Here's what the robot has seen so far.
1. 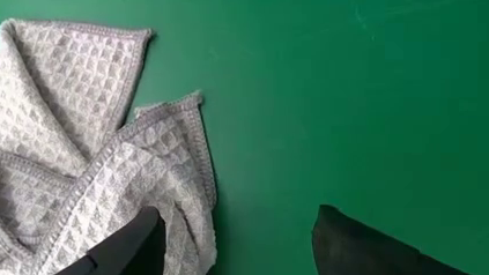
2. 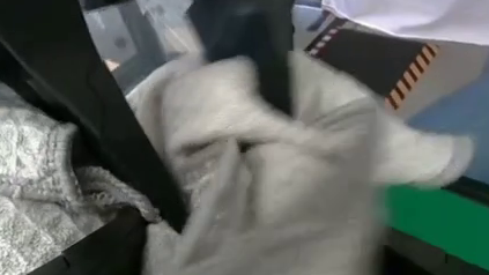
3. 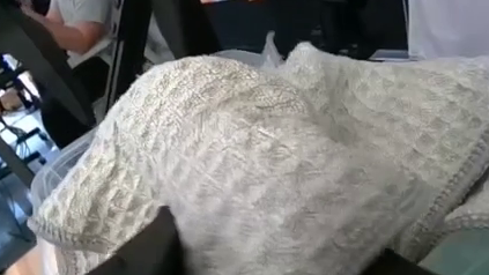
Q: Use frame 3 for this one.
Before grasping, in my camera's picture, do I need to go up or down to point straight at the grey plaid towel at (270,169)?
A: Up
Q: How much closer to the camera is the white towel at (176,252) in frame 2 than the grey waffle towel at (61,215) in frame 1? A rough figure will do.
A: 3 in
